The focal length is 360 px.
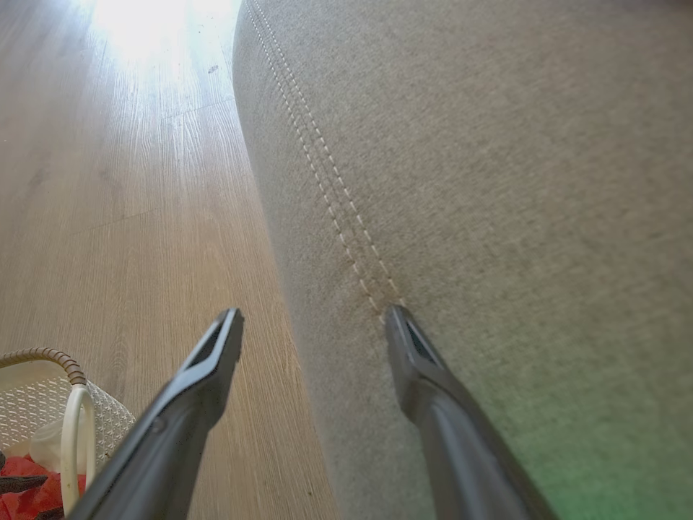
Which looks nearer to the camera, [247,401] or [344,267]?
[344,267]

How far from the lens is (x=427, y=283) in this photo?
0.352 feet

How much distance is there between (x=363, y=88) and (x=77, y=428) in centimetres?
32.4

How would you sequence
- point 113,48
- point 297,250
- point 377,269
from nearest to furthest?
point 377,269 → point 297,250 → point 113,48

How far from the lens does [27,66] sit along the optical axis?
101.9 centimetres

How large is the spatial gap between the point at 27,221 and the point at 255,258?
0.486 m

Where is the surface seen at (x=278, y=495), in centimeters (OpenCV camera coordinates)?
(-7.1, 24.7, 36.7)

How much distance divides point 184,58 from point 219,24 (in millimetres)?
197

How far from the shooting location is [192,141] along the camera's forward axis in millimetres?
713

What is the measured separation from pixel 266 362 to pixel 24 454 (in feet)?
0.916

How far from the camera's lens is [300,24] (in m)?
0.200

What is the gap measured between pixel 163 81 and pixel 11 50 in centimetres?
81.8

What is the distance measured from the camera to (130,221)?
596mm

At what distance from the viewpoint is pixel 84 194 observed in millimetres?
645

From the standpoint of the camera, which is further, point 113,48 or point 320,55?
point 113,48

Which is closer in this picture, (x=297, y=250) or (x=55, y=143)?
(x=297, y=250)

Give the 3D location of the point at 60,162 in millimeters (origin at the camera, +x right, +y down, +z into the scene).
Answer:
(-627, -215, 712)

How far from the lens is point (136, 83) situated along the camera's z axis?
2.861ft

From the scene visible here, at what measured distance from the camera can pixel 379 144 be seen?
5.37 inches

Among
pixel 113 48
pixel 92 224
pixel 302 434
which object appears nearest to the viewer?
pixel 302 434

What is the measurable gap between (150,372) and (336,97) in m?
0.439

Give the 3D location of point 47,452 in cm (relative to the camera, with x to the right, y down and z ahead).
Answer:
(-31.6, 20.5, 33.9)

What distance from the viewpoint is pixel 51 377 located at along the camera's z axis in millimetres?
315
